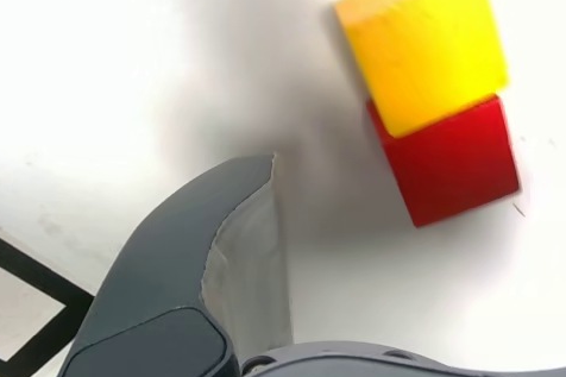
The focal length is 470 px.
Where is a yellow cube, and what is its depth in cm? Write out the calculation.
Location: (420, 29)
Endpoints: (362, 69), (491, 12)
Size in pixels = sqrt((491 - 362)^2 + (69 - 12)^2) = 141 px
Actual size: about 3.9 cm
Distance = focal length * actual size / size in pixels = 470 * 3.9 / 141 = 13.0 cm
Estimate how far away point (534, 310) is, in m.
0.254
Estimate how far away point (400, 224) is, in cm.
22.3
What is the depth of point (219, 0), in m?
0.169
